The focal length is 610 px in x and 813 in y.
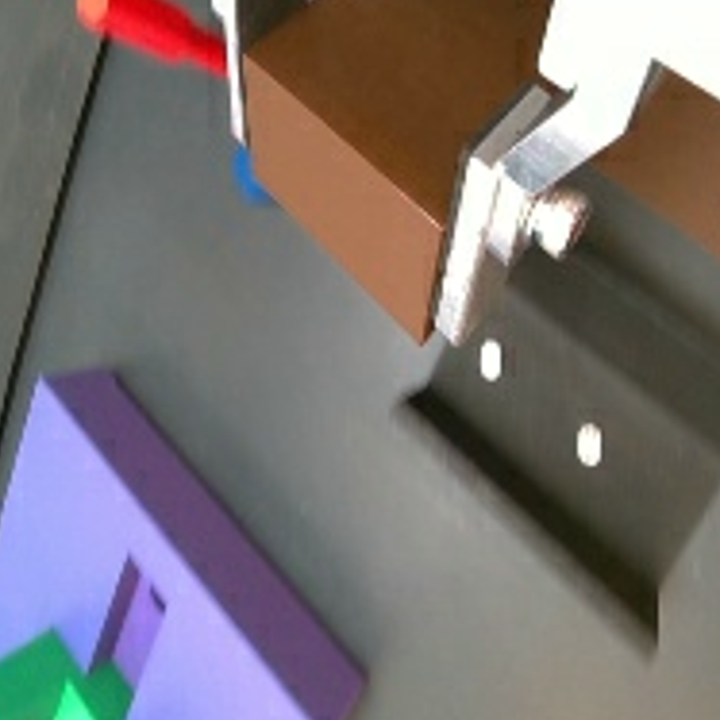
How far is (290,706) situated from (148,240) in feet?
0.750

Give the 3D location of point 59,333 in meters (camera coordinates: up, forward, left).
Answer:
(0.015, 0.424, 0.219)

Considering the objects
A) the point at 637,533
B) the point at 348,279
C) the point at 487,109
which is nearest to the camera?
the point at 487,109

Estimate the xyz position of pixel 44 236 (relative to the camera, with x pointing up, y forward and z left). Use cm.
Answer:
(6.6, 41.0, 22.4)

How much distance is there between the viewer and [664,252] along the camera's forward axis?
0.861ft

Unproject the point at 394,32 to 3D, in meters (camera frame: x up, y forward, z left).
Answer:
(0.065, 0.158, -0.009)

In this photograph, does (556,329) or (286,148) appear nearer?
(286,148)

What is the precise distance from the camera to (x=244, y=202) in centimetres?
34.9

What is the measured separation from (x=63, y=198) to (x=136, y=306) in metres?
0.091

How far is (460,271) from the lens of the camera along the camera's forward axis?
4.84 inches

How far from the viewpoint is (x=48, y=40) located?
36.7 centimetres

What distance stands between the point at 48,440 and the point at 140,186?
0.133m

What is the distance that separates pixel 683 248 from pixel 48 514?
0.359m

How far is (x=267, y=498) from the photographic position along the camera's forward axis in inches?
14.07

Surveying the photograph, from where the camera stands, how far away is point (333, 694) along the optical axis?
0.313 m

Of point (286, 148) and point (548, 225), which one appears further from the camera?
point (286, 148)

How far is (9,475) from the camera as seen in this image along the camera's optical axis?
1.516 ft

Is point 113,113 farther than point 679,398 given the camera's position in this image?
Yes

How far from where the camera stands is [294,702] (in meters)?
0.295

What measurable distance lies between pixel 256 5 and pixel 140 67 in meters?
0.269

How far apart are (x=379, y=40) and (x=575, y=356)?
16.2 centimetres

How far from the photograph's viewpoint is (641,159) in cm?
16.9

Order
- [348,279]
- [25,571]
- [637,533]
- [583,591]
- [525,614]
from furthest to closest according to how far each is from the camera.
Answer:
[25,571] > [348,279] > [525,614] > [637,533] > [583,591]
